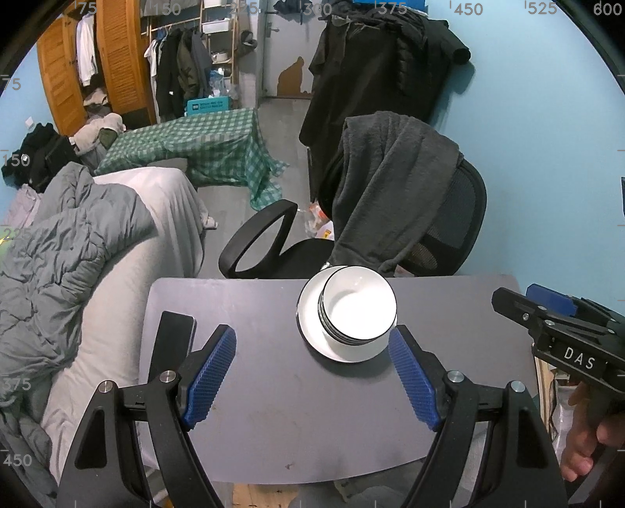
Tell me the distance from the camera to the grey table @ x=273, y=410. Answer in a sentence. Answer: In this image, the depth of the grey table @ x=273, y=410 is roughly 31.2 centimetres.
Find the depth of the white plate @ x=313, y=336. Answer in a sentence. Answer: The picture puts the white plate @ x=313, y=336 at a depth of 33.5 centimetres.
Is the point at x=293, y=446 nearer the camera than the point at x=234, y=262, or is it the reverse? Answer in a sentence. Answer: Of the two, the point at x=293, y=446 and the point at x=234, y=262, the one nearest the camera is the point at x=293, y=446.
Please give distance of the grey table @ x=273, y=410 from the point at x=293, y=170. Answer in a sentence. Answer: The estimated distance from the point at x=293, y=170 to the grey table @ x=273, y=410 is 149.7 centimetres.
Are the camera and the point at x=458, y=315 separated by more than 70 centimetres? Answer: no
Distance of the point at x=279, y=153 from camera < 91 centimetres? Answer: no
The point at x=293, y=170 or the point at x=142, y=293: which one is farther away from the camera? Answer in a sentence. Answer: Of the point at x=293, y=170 and the point at x=142, y=293, the one with the larger depth is the point at x=293, y=170.
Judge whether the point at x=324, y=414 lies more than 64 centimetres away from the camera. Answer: no
